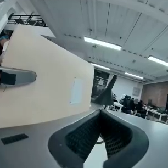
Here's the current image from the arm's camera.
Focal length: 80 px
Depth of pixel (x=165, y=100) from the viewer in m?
3.14 metres
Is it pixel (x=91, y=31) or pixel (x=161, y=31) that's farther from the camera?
pixel (x=91, y=31)
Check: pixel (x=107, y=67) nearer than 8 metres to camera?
yes
